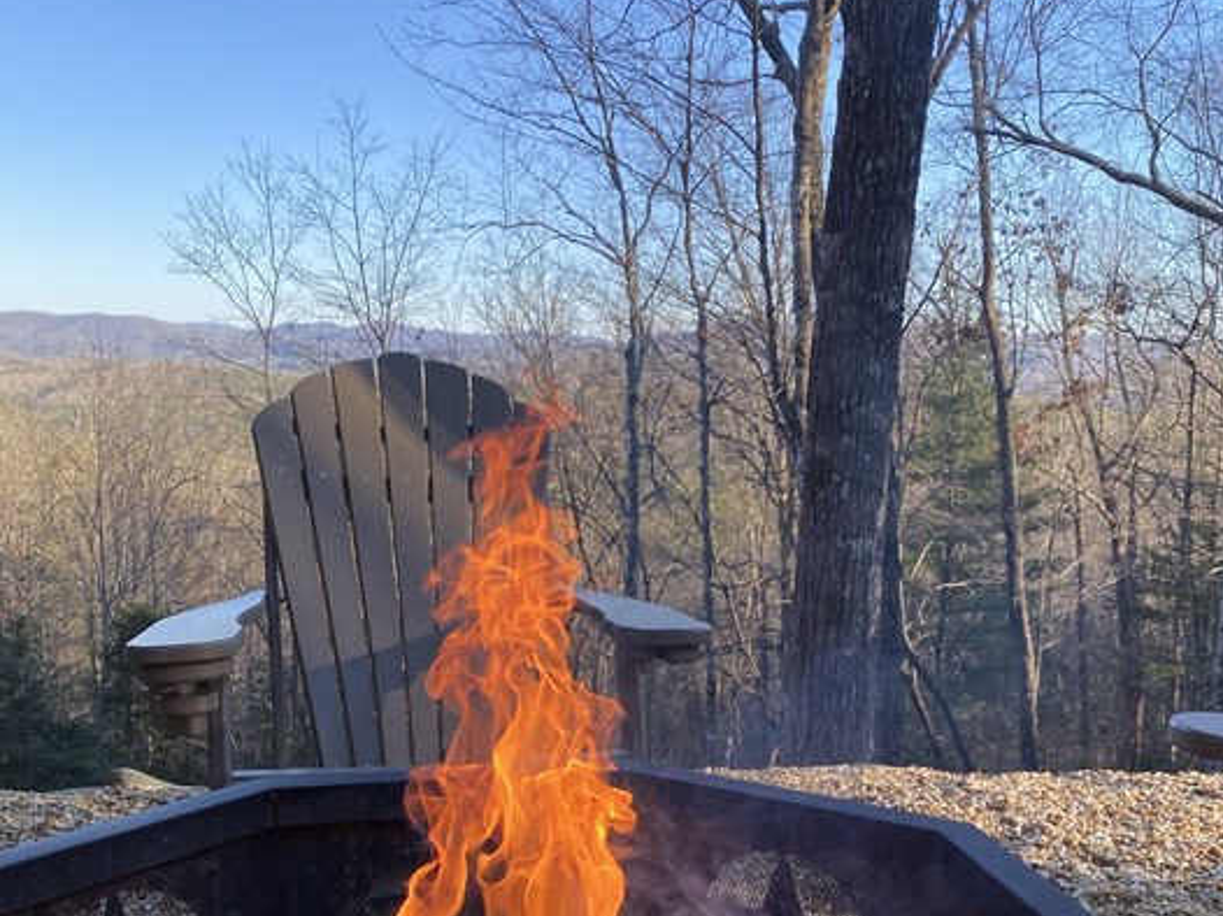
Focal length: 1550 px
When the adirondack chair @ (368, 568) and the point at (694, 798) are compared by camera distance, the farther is the adirondack chair @ (368, 568).
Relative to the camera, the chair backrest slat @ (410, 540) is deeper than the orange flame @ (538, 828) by 3 feet.
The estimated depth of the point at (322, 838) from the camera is 5 feet.
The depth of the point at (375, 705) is 7 feet.
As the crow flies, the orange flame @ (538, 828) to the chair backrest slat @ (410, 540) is 3 feet.
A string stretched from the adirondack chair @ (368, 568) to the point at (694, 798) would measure 3 feet.
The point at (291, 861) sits 5 feet from the camera.
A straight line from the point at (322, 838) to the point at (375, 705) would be 2 feet long.
